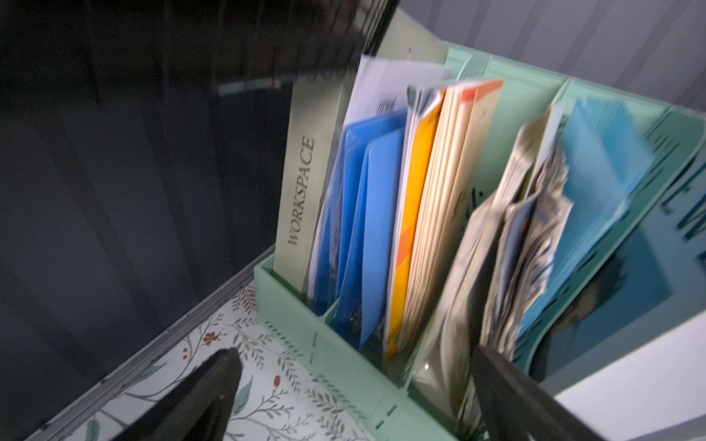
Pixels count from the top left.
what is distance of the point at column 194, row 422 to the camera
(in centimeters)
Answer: About 7 cm from the camera.
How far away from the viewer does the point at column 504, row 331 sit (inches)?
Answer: I'd estimate 6 in.
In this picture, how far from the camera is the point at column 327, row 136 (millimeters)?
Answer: Depth: 174 mm.
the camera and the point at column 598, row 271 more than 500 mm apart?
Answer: No
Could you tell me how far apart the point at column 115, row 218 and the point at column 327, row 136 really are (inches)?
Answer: Straight line: 7 in.
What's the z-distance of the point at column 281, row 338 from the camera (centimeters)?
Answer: Roughly 27 cm.
